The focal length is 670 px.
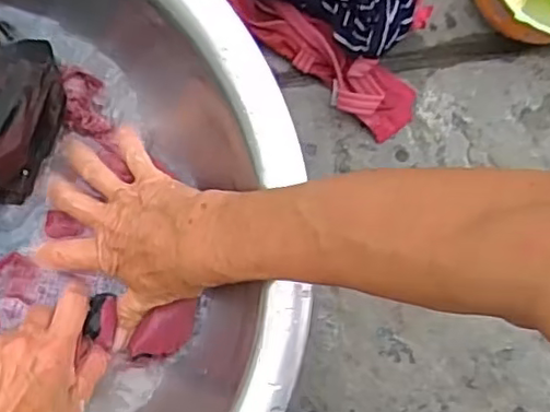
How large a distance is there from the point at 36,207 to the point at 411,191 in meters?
0.26

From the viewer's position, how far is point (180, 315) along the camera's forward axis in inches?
16.71

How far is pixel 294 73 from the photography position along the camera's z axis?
49.7 cm

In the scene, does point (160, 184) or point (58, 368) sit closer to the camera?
point (58, 368)

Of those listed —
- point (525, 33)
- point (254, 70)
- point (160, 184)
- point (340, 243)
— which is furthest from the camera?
point (525, 33)

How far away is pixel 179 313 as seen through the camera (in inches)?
16.67

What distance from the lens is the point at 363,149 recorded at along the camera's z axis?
0.50 m

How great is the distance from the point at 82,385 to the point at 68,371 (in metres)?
0.02

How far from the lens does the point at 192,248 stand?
0.35 m

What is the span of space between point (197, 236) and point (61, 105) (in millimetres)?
128

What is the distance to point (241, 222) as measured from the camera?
0.33 meters

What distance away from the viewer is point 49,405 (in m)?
0.38

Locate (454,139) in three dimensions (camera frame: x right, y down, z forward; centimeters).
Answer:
(13.0, -4.7, 51.6)

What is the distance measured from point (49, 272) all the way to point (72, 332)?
0.157 feet

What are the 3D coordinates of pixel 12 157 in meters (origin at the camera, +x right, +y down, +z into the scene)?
(-0.153, -0.028, 0.378)

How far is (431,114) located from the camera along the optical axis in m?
0.51

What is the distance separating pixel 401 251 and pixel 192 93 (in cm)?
21.7

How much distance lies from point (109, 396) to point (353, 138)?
0.829ft

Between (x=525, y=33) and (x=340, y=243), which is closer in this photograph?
(x=340, y=243)

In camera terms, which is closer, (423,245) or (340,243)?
(423,245)

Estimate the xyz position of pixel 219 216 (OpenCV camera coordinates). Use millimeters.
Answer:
(-30, 6, 348)

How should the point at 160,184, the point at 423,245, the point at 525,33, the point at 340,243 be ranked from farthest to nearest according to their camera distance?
the point at 525,33 → the point at 160,184 → the point at 340,243 → the point at 423,245

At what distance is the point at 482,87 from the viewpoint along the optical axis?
52.2 cm
